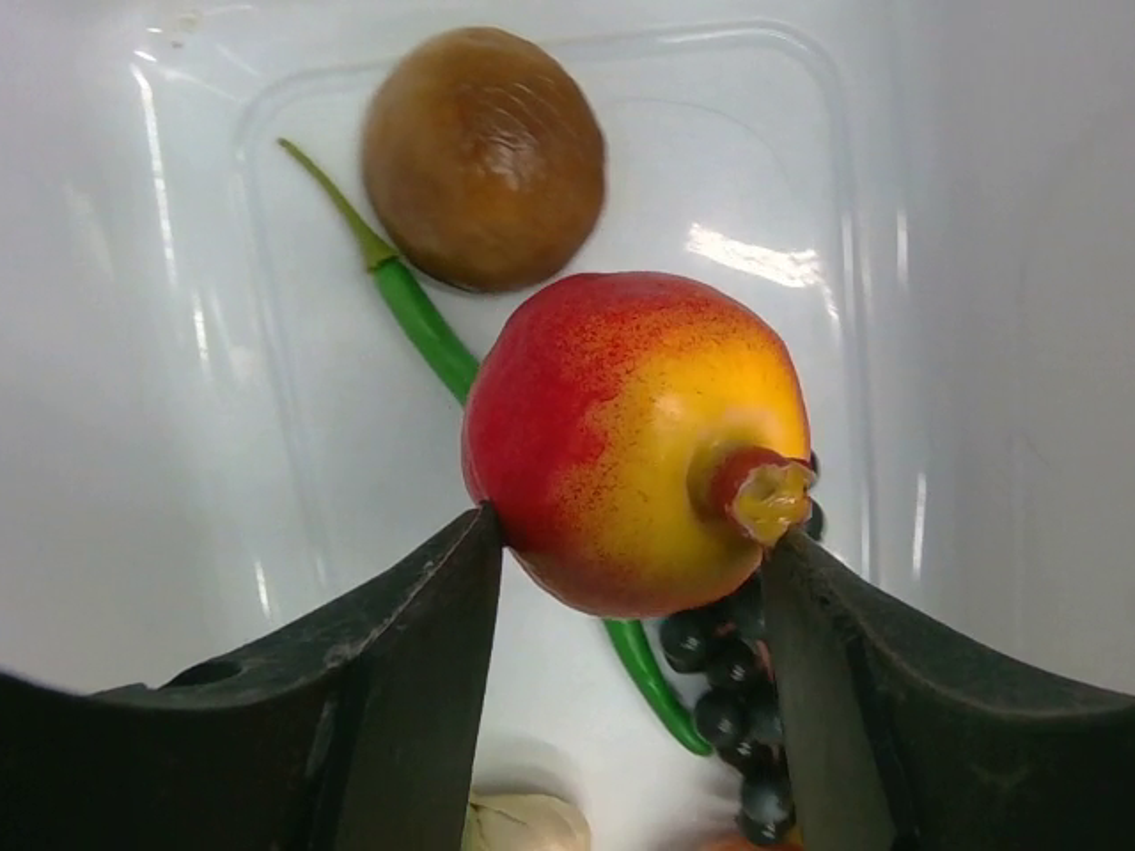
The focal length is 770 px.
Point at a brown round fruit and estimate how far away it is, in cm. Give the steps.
Position in the image: (485, 149)
Endpoints: (388, 233), (578, 91)
Apparent size = sqrt((578 - 388)^2 + (233 - 91)^2) = 237 px
Actual size ≈ 7.2 cm
Distance = focal length * actual size / apparent size = 770 * 7.2 / 237 = 23.4 cm
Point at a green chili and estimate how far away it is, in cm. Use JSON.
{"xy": [426, 328], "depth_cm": 24.5}
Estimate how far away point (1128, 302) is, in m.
0.179
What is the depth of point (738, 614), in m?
0.245
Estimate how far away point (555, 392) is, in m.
0.133
